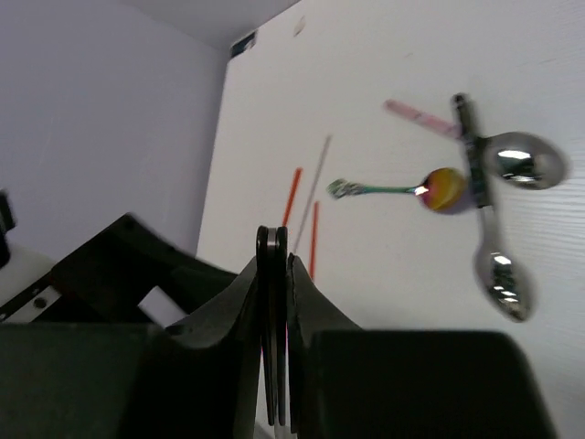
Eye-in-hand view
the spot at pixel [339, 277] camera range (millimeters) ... 456
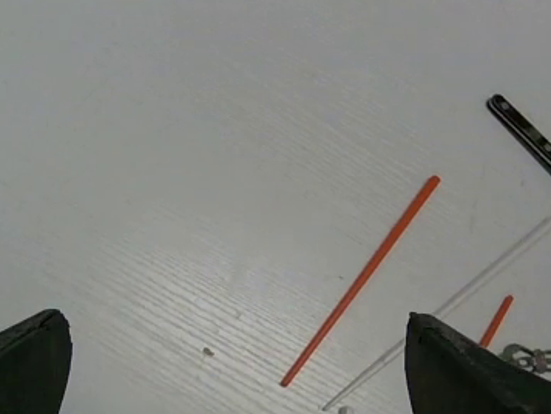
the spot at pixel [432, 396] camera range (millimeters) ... 123
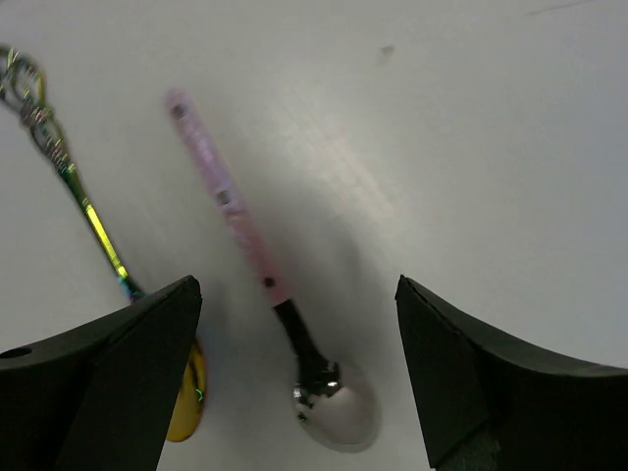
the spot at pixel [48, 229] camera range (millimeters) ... 194
